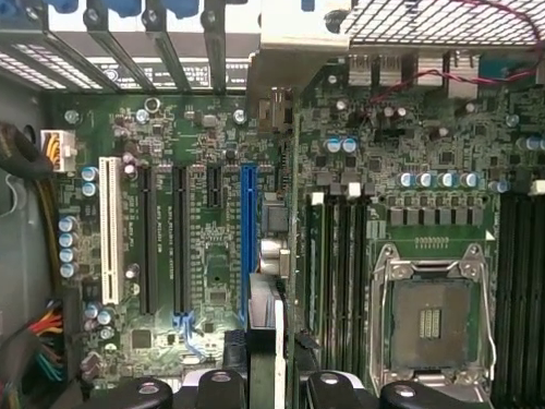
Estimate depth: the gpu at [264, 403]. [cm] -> Approximately 12.4 cm
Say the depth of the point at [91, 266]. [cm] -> Approximately 25.2 cm
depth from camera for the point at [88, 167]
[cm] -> Approximately 24.7 cm
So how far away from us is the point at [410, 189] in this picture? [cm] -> Approximately 27.1 cm
